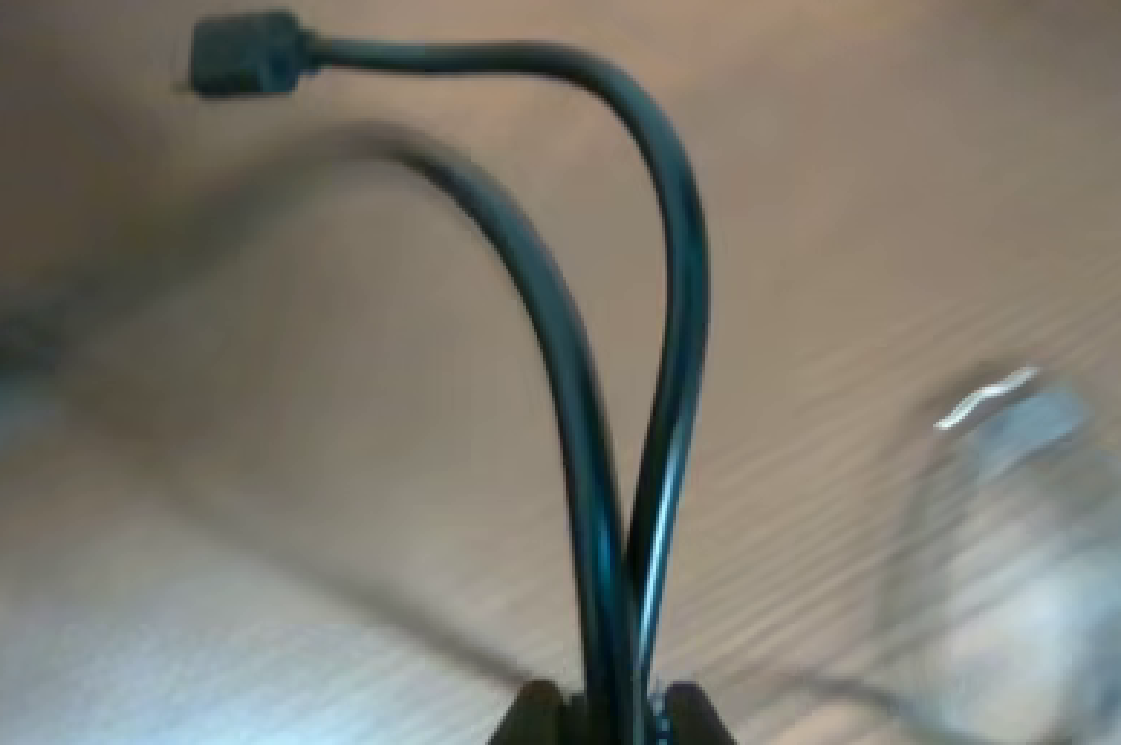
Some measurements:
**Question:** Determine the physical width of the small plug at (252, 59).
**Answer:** 24 millimeters

